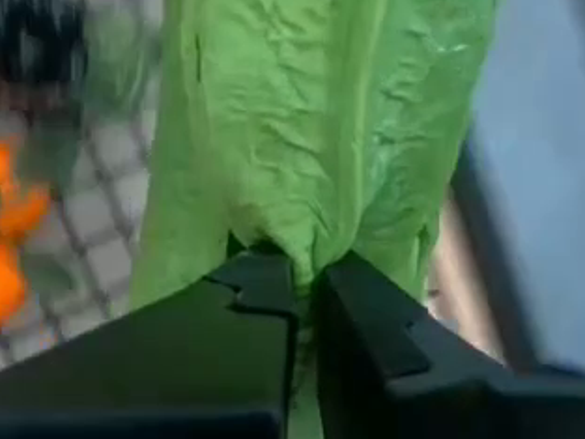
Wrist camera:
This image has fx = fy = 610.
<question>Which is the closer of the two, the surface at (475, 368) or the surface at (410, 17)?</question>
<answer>surface at (475, 368)</answer>
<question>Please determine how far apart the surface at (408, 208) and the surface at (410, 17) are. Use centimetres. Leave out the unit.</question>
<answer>3.3</answer>
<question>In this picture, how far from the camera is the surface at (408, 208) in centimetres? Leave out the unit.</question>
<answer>11.0</answer>
